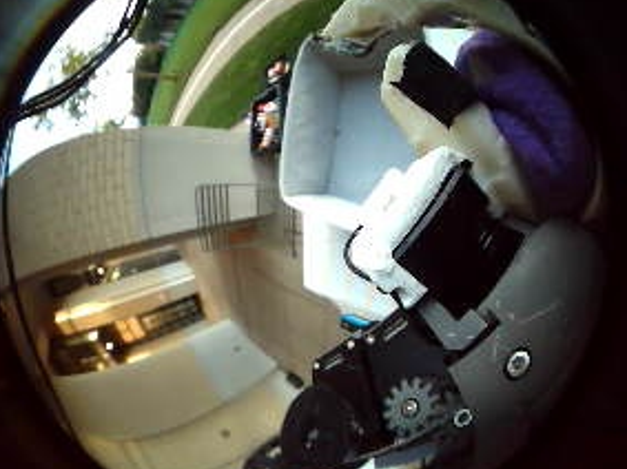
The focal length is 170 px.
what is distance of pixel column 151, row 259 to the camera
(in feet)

13.1 ft

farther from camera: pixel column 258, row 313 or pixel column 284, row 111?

pixel column 258, row 313

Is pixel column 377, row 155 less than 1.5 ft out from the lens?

yes

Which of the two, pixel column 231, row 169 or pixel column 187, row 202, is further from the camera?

pixel column 231, row 169

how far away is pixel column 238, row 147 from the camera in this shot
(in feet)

4.2 ft

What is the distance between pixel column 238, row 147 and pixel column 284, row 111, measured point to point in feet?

1.7 ft

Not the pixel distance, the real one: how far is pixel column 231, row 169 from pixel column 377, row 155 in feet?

4.3 ft

